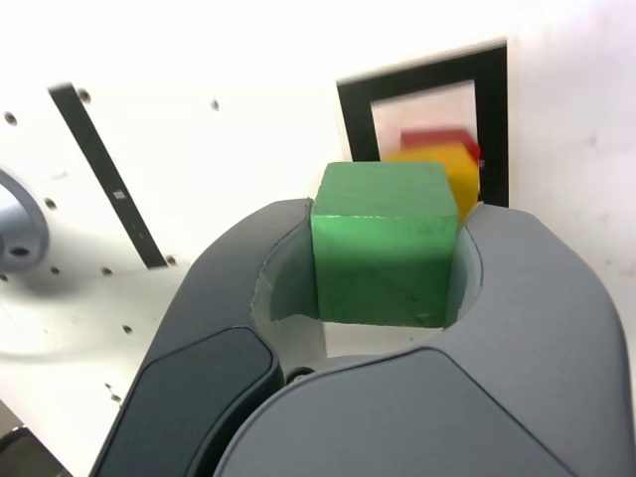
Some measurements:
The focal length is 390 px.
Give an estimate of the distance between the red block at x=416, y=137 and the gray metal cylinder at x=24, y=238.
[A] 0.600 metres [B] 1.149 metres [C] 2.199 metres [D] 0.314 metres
[D]
